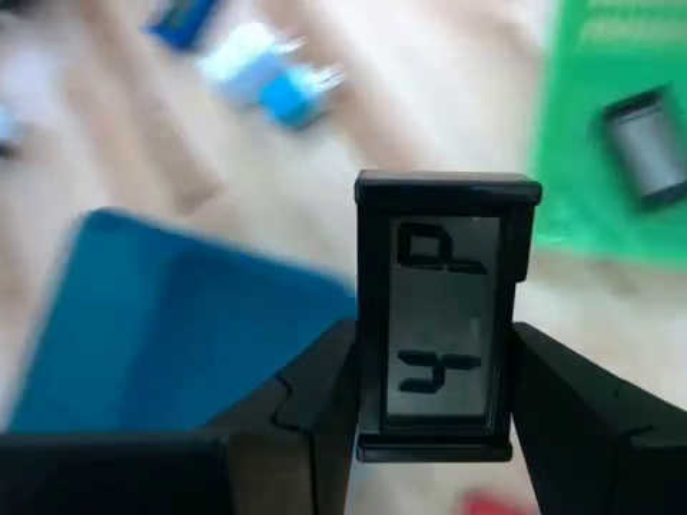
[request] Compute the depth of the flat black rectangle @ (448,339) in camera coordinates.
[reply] Roughly 0.094 m.
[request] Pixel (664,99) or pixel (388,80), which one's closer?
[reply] Pixel (664,99).
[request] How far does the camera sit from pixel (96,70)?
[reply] Roughly 0.408 m.
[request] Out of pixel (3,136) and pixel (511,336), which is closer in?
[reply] Pixel (511,336).
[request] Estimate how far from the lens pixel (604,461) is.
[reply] Roughly 0.059 m.
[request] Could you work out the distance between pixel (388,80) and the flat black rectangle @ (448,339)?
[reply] Roughly 0.259 m.
